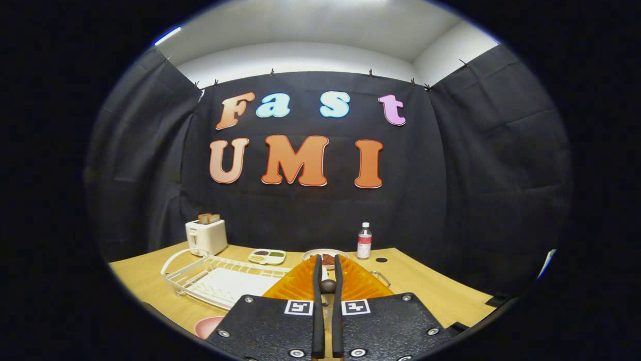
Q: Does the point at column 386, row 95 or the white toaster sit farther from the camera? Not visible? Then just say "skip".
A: The point at column 386, row 95.
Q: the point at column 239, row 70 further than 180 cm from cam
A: Nope.
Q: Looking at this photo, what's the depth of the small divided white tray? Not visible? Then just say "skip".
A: 63.4 cm.
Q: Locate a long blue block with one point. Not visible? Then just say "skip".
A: skip
